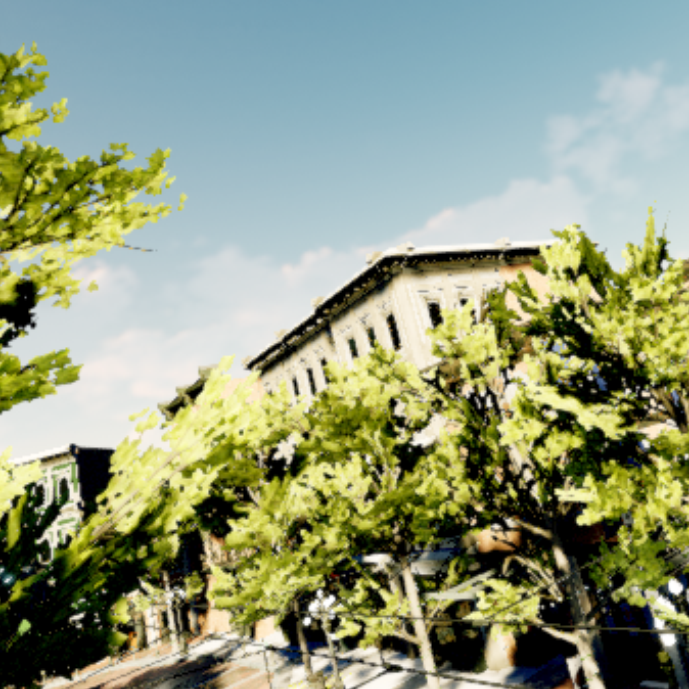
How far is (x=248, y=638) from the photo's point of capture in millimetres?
41049

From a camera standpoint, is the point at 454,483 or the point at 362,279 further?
the point at 362,279

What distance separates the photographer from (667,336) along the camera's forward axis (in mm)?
9419

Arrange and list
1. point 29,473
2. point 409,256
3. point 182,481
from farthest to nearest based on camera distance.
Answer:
point 182,481 → point 409,256 → point 29,473

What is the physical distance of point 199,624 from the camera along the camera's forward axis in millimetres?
48145

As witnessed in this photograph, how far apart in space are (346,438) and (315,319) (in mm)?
11406

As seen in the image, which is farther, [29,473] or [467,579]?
[467,579]

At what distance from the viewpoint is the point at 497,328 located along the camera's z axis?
1497 centimetres

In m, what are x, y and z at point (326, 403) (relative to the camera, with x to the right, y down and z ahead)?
(-0.40, 1.69, 21.03)

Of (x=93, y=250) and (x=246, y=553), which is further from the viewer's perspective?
(x=246, y=553)

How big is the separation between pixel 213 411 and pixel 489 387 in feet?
38.2

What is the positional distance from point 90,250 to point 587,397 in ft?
28.5

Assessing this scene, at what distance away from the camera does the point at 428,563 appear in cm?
2439

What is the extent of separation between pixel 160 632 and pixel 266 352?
24.4 metres

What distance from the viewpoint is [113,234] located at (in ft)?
18.6

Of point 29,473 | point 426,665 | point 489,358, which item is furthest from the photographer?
point 426,665

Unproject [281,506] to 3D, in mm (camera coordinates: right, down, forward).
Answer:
(-2062, 5700, 25713)

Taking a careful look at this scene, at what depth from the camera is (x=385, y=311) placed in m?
25.3

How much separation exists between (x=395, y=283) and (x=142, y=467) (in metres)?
20.0

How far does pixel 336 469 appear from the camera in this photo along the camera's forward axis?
1870 cm

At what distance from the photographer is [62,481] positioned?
52273 mm

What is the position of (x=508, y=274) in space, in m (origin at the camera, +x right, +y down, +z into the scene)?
(7.03, -3.00, 26.85)

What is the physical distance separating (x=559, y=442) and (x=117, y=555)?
25.8 ft
